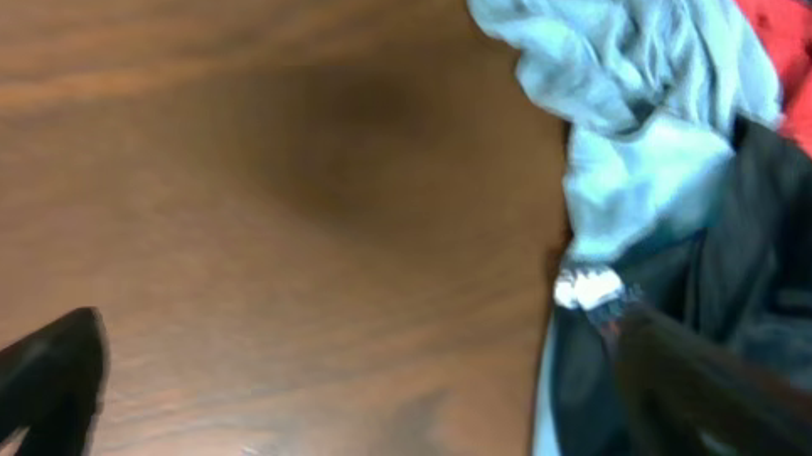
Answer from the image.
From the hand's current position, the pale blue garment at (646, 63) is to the right.
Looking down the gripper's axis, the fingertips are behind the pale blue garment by 198 mm.
